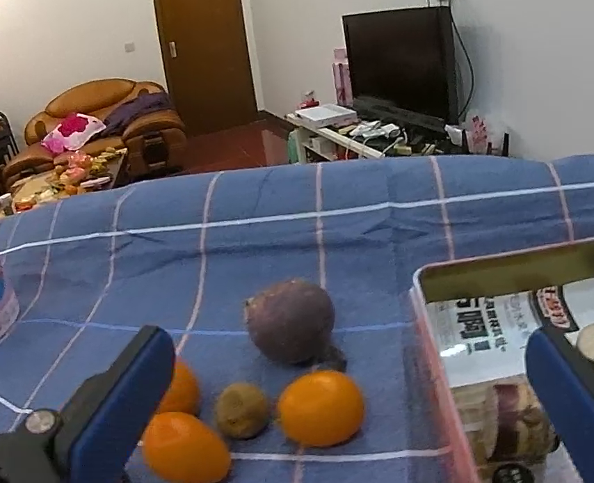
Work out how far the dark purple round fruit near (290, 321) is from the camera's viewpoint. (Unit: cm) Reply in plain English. Roughly 22 centimeters.
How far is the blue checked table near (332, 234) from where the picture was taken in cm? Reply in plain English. Approximately 30 centimeters.
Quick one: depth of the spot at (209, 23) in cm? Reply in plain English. Depth: 384 centimeters.
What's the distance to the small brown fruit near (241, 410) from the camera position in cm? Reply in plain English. Somewhere near 19 centimeters.
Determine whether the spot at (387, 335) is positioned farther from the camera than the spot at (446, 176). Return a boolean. false
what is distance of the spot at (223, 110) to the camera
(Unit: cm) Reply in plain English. Roughly 426 centimeters from the viewpoint.
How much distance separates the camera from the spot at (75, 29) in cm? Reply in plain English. Approximately 338 centimeters.
